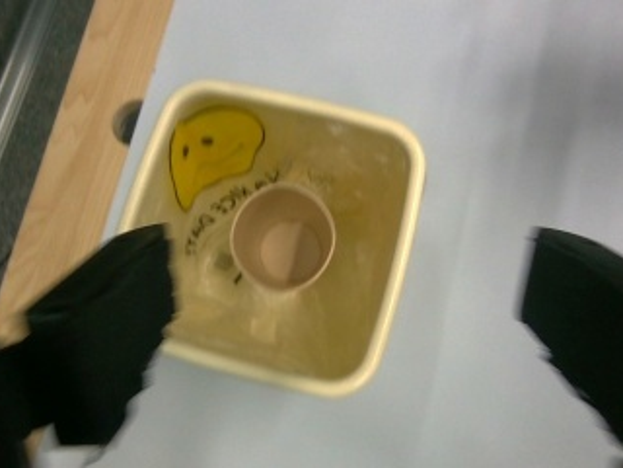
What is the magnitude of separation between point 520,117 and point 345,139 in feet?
0.708

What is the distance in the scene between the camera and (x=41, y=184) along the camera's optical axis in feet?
1.400

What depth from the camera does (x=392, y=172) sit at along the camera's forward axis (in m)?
0.264

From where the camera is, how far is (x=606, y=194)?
0.372 metres

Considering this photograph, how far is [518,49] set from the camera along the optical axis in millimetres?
397

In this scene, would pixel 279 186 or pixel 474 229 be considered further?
pixel 474 229

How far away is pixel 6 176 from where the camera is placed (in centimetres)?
113.7

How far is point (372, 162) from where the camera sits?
0.277 meters

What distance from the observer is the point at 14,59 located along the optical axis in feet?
3.904

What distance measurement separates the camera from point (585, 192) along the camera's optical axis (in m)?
0.373

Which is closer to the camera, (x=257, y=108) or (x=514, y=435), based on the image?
(x=257, y=108)

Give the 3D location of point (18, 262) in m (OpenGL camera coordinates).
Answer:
(-0.292, -0.028, -0.416)

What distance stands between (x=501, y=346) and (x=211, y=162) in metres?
0.278

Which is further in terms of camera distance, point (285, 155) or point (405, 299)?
point (405, 299)

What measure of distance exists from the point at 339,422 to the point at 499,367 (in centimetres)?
14.1

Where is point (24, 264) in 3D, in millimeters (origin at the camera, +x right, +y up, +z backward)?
(-285, -30, -414)

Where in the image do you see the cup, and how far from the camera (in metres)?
[283, 238], 0.358 metres

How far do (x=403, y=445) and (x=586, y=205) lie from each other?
0.854 feet
